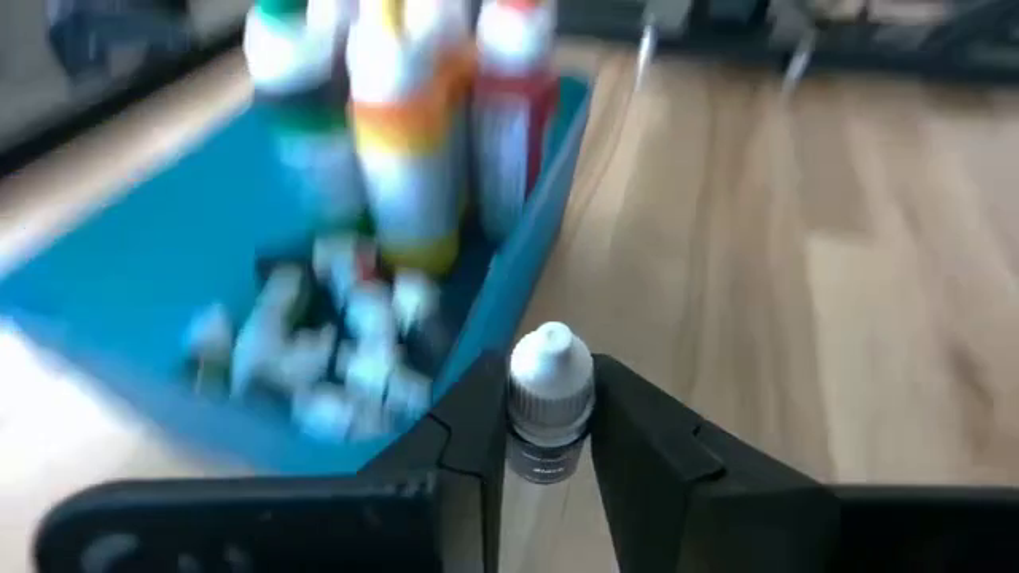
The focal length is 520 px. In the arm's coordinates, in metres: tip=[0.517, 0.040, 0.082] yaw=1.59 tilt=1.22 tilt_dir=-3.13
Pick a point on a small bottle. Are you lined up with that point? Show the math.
Small bottle: at (548, 405)
Where the gripper would land if it went straight down: (545, 525)
Offset right in the picture ≈ -0.004 m
Offset up in the picture ≈ -0.018 m, after correcting for the viewing angle (in raw pixels, the point is above the landing spot)
Picture right, in the arm's axes = (cos(yaw), sin(yaw)) = (cos(1.59), sin(1.59)) = (-0.019, 1.000)
Picture up, in the arm's axes = (-sin(yaw), cos(yaw)) = (-1.000, -0.019)
Move = offset right * picture right + offset up * picture up = -0.004 * (-0.019, 1.000) + (-0.018) * (-1.000, -0.019) = (0.018, -0.004) m
Target = tip + move = (0.517, 0.040) + (0.018, -0.004) = (0.535, 0.036) m
Distance to move = sqrt(0.018^2 + (-0.004)^2) = 0.018 m
Lined up (within 0.02 m)? 0.018 < 0.02, so yes
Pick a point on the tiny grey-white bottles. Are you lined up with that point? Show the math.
Tiny grey-white bottles: at (319, 358)
Where the gripper would land if it went straight down: (545, 525)
Offset right in the picture ≈ -0.077 m
Offset up in the picture ≈ 0.049 m
Picture right, in the arm's axes = (cos(yaw), sin(yaw)) = (cos(1.59), sin(1.59)) = (-0.019, 1.000)
Picture up, in the arm's axes = (-sin(yaw), cos(yaw)) = (-1.000, -0.019)
Move = offset right * picture right + offset up * picture up = -0.077 * (-0.019, 1.000) + 0.049 * (-1.000, -0.019) = (-0.048, -0.078) m
Target = tip + move = (0.517, 0.040) + (-0.048, -0.078) = (0.469, -0.038) m
Distance to move = sqrt((-0.048)^2 + (-0.078)^2) = 0.092 m
Lined up (within 0.02 m)? 0.092 >= 0.02, so no
